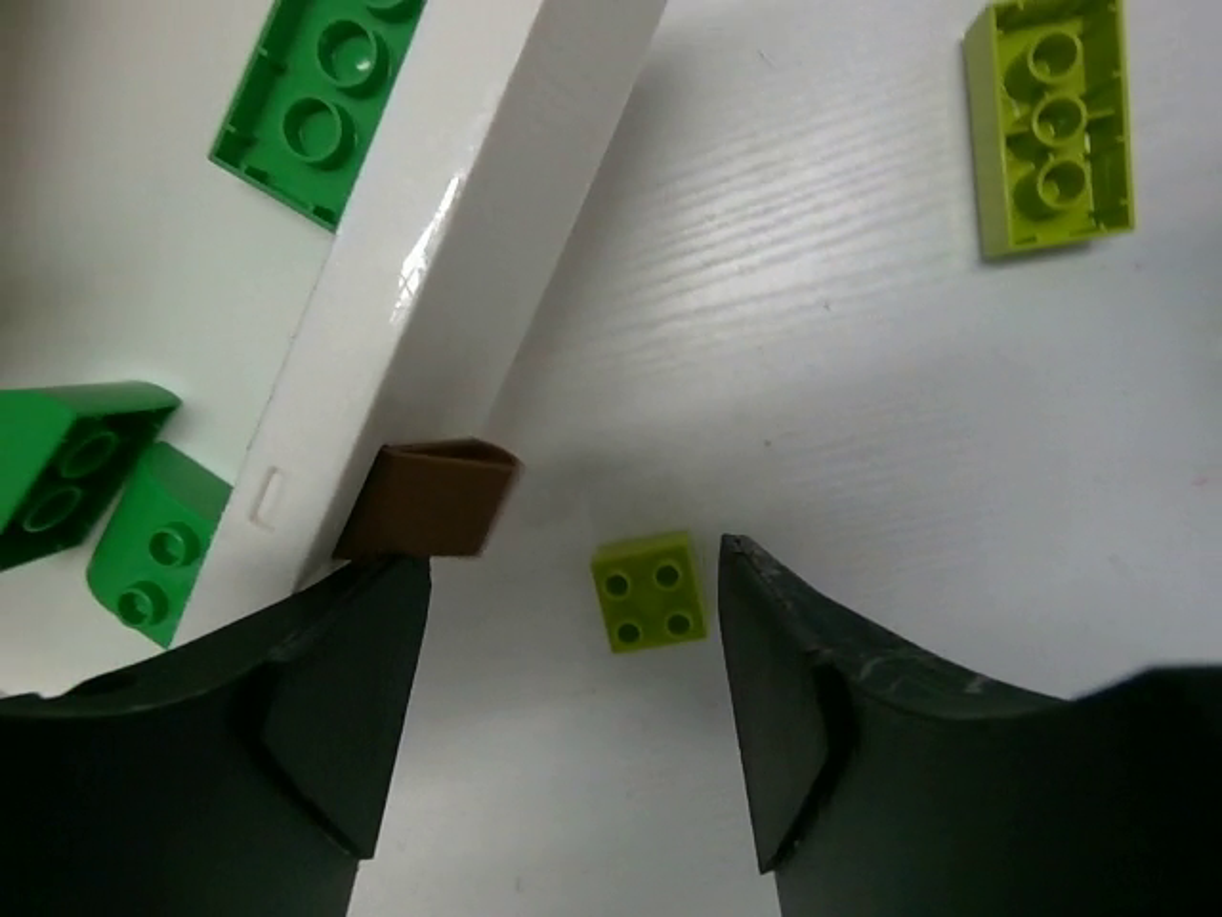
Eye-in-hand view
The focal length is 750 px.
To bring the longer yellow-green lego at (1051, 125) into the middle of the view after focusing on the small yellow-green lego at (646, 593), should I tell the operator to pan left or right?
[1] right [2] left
[1]
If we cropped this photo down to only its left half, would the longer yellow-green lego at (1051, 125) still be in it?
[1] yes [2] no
[2]
